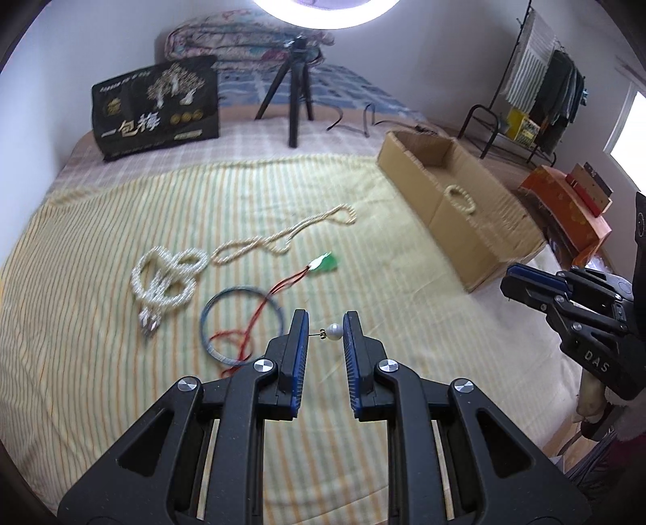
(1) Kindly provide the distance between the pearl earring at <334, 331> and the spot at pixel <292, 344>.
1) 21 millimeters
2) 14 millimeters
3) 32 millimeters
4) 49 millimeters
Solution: 3)
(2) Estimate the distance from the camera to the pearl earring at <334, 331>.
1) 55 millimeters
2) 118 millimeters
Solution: 2)
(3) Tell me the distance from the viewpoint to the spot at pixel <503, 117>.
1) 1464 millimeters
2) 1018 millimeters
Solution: 1)
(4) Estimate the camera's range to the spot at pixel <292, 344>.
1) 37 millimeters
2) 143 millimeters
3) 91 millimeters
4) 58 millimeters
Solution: 3)
